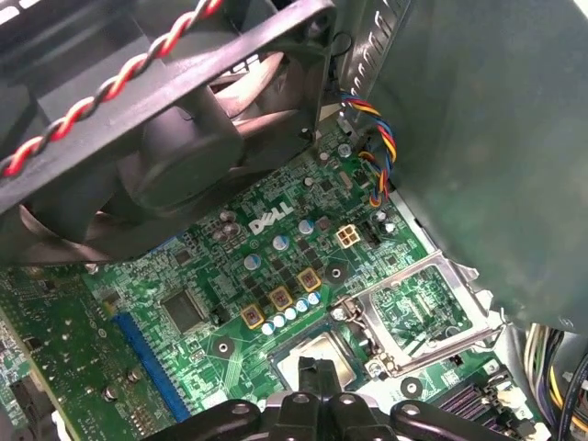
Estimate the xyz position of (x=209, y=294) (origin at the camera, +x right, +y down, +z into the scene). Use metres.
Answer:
(-0.048, 0.039, 0.205)

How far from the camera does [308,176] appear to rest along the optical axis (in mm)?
210

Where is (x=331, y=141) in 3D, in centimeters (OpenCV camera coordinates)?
(2.1, -4.9, 21.2)

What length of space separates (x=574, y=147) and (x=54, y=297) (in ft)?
0.644

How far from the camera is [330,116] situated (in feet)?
0.616

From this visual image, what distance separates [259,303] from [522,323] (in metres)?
0.152

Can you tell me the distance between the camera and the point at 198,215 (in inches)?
6.21

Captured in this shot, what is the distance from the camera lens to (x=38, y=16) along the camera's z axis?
0.068 m

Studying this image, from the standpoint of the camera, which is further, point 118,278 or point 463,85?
point 118,278

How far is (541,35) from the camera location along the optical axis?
8.0 cm

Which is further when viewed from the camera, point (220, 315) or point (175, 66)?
point (220, 315)

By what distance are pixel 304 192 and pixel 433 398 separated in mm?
136

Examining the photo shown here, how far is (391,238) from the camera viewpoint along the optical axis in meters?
0.208

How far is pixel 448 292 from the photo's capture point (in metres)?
0.204

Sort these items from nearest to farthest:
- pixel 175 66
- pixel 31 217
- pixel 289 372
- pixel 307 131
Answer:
pixel 175 66 → pixel 31 217 → pixel 307 131 → pixel 289 372

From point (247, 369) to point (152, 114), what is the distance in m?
0.168

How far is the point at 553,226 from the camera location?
11.2cm

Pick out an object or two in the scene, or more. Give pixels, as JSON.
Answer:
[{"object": "twisted red-and-black wire", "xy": [119, 83]}]
